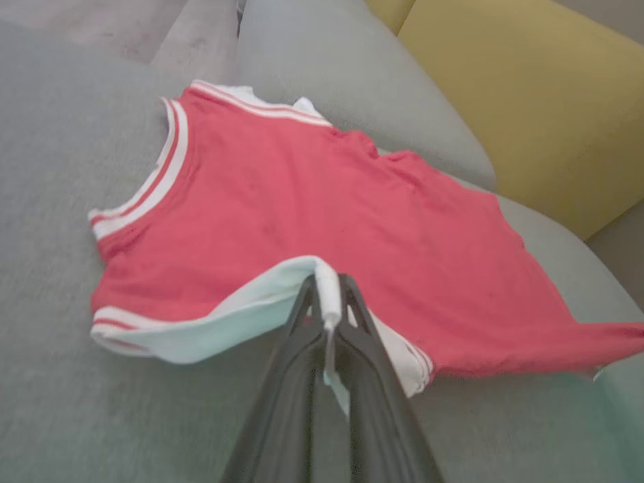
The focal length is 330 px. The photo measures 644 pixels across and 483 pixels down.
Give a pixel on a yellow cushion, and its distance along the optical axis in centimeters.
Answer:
(546, 99), 74.0 centimeters

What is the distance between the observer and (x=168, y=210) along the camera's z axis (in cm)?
21.2

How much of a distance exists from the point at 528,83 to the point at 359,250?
0.805 m

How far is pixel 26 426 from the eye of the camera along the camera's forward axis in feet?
0.414

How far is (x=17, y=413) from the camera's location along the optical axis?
5.00 inches

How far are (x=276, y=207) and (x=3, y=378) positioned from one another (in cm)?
17.7

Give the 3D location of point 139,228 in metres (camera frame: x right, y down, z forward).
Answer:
(-0.104, -0.007, 0.192)

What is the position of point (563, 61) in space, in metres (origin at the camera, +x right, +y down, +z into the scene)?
(0.532, -0.400, 0.725)

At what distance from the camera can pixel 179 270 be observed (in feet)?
0.597

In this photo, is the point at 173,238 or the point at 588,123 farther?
the point at 588,123

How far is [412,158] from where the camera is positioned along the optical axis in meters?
0.402

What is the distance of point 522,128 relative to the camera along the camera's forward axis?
777 mm

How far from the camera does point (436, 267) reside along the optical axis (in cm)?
28.5

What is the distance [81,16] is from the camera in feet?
3.633

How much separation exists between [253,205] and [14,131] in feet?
0.519

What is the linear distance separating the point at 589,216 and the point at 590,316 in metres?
0.530

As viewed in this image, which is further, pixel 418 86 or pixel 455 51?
pixel 455 51

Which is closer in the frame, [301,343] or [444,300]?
[301,343]
